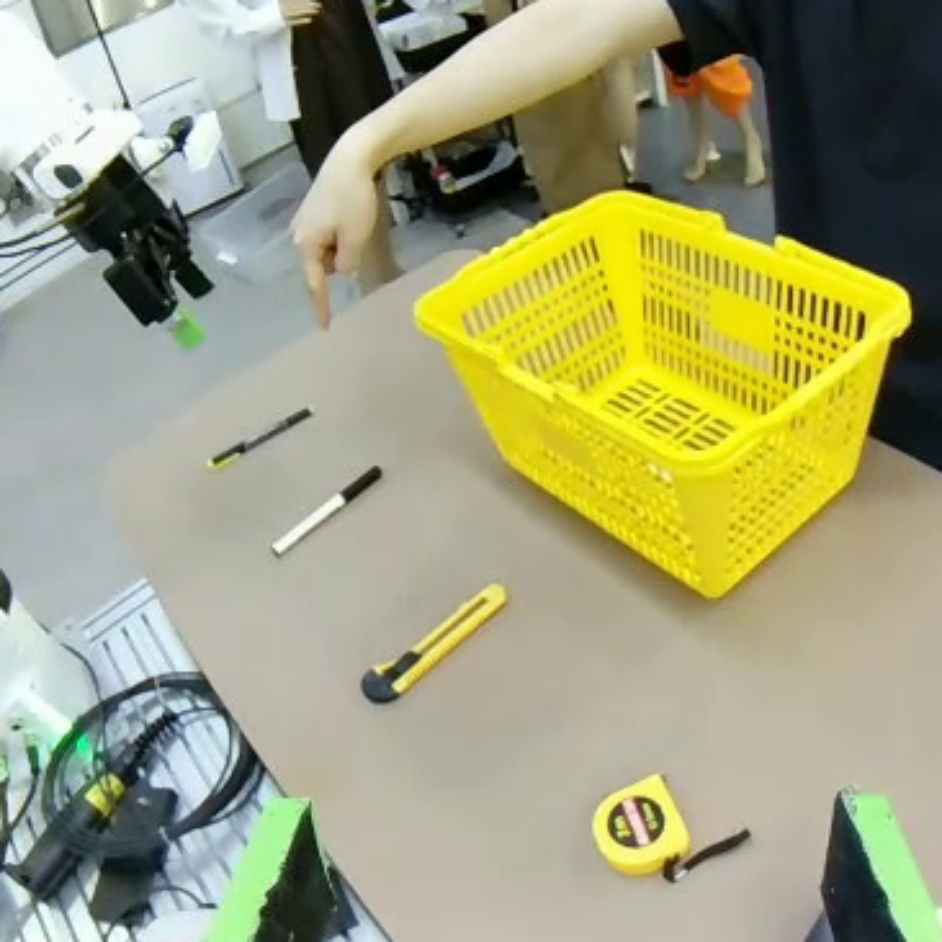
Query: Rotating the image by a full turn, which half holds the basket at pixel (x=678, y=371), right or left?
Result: right
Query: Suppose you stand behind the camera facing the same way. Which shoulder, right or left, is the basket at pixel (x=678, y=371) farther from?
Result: left
